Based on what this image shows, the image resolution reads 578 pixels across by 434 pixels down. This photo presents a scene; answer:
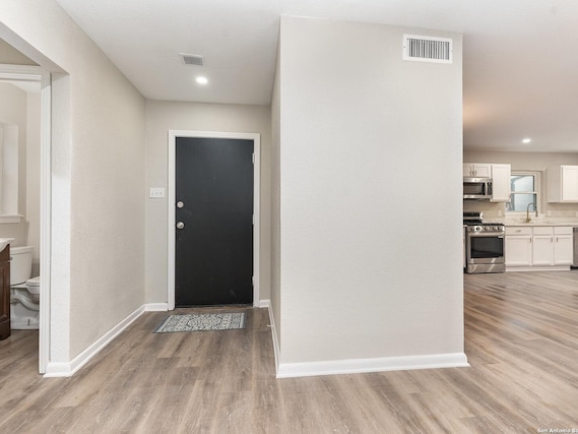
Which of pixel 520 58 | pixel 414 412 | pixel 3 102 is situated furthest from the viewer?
pixel 3 102

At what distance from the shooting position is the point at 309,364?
1.94m

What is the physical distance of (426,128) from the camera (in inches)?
80.2

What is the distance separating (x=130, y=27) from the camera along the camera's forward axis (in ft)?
6.94

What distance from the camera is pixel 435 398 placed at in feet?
5.43

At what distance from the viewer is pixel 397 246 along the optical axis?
2.02m

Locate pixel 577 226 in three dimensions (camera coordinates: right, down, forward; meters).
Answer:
(5.39, 0.17, 5.52)

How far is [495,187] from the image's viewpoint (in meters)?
5.59

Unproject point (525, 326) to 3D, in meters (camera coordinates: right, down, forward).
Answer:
(2.14, 0.99, 2.68)

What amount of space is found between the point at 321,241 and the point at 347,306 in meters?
0.46

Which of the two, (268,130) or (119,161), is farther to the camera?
(268,130)

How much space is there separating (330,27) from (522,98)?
8.80 feet

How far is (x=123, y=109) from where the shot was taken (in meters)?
2.82

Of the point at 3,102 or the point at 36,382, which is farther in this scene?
the point at 3,102

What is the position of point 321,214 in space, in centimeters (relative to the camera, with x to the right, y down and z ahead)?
(21, -1, 196)

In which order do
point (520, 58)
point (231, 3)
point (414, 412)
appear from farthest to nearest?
point (520, 58) > point (231, 3) > point (414, 412)

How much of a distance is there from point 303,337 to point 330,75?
5.54 ft

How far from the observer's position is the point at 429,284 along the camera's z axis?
2.04 metres

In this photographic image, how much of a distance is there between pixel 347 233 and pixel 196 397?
4.24ft

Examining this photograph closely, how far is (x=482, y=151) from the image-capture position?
5.98 m

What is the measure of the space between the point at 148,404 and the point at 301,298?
100cm

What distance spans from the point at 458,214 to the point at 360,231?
72 centimetres
